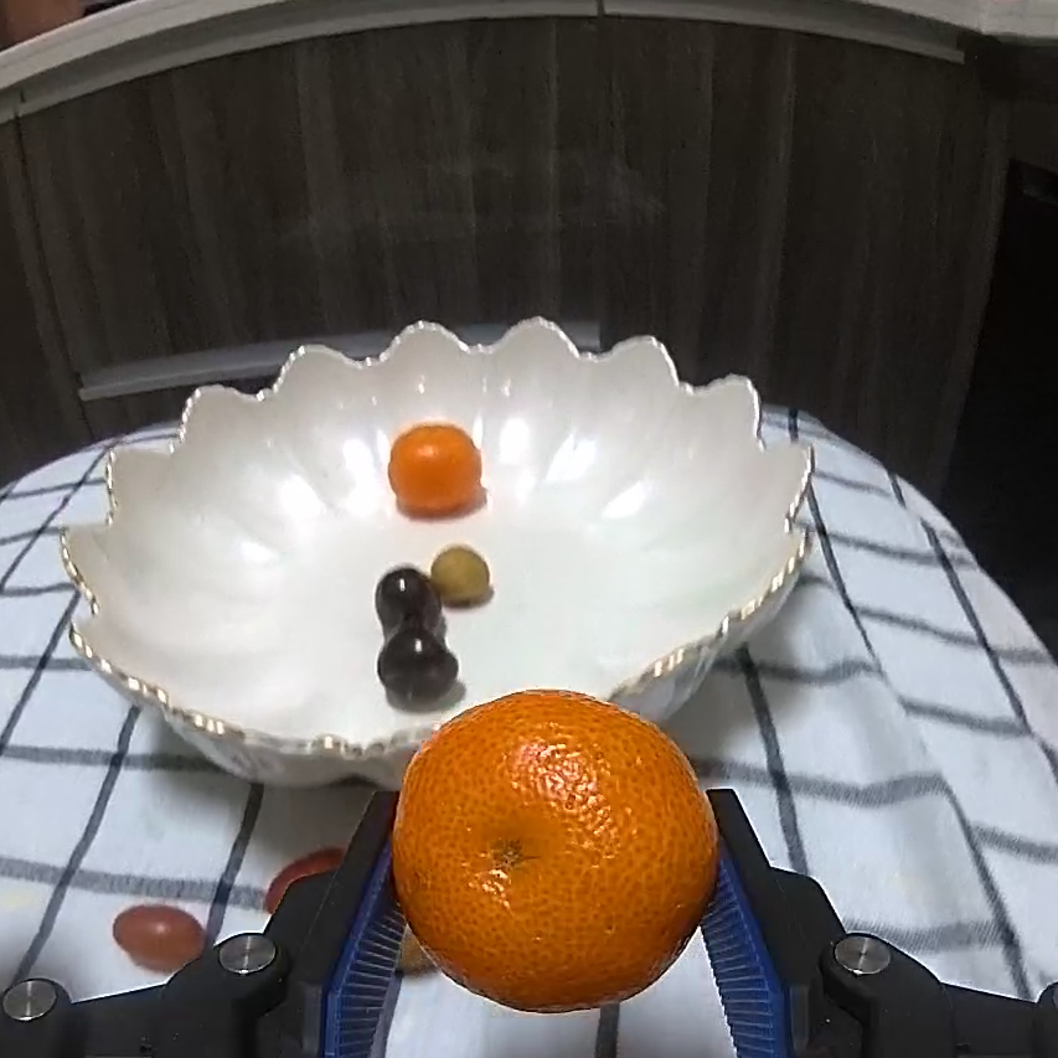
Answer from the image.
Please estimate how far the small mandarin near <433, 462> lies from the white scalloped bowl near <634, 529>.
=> Estimated: 9.5 cm.
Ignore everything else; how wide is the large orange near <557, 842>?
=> Looks like 4.2 cm.
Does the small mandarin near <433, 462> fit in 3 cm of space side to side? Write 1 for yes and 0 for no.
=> 0
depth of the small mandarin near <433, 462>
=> The depth is 34.0 cm.
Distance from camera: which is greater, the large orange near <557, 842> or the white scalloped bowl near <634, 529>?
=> The white scalloped bowl is more distant.
